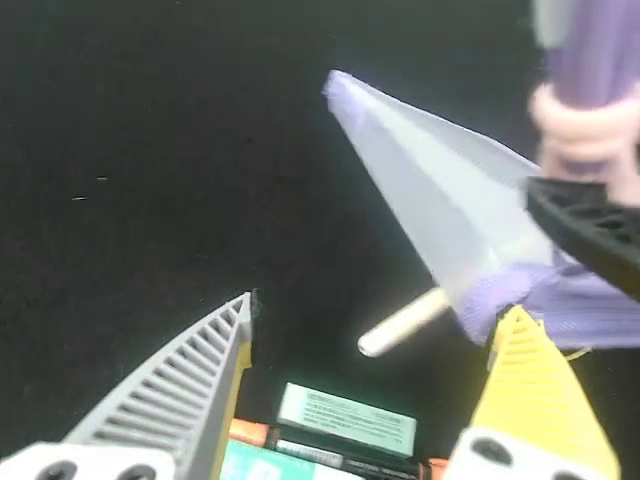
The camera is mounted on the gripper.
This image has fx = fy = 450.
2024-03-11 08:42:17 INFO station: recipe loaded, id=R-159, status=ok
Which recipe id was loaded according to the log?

The log says the loaded recipe id was R-159.

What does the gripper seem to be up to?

It seems to be reaching toward small items on a dark surface, though the exact task isn't clear.

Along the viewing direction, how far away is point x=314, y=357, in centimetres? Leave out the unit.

24.2

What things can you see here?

Gripper fingers, mesh fabric, pale stick, marker-like item, labelled items

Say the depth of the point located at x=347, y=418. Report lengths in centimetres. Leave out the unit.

21.7

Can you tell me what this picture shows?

A gripper with one grey and one yellow finger hovers over a dark surface holding a sheer whitish-purple mesh item, a pale stick, a marker-like item and some small labelled items.

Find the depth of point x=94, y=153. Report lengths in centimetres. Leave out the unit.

31.6

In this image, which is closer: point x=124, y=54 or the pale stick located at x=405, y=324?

pale stick located at x=405, y=324

